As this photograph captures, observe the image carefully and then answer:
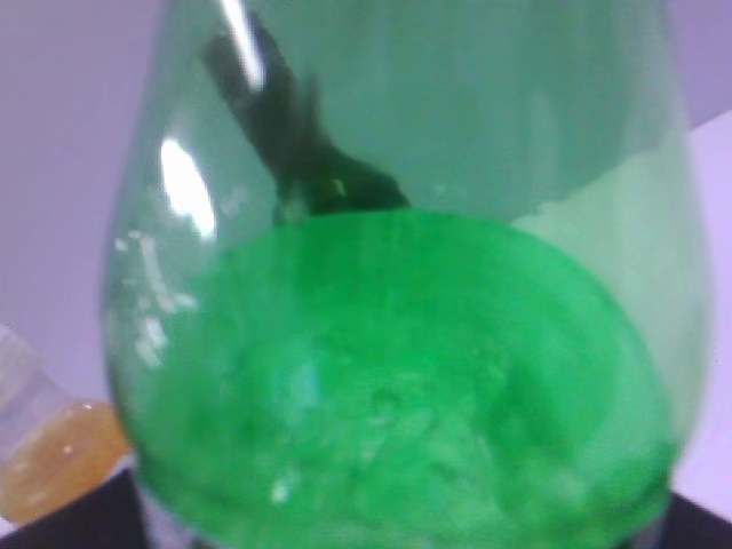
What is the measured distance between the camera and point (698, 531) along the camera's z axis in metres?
0.06

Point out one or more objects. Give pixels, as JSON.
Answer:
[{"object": "orange-juice bottle", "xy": [52, 446]}, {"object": "sprite", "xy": [389, 343]}]

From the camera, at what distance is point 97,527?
0.06 metres

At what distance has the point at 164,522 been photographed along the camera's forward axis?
0.07 meters

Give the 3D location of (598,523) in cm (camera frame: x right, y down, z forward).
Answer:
(2.8, 3.2, 6.8)

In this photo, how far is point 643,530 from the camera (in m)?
0.06

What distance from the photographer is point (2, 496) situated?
223 mm

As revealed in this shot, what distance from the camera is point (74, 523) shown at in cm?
6.5

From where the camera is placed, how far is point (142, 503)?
2.74 inches

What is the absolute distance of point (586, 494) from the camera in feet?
0.25
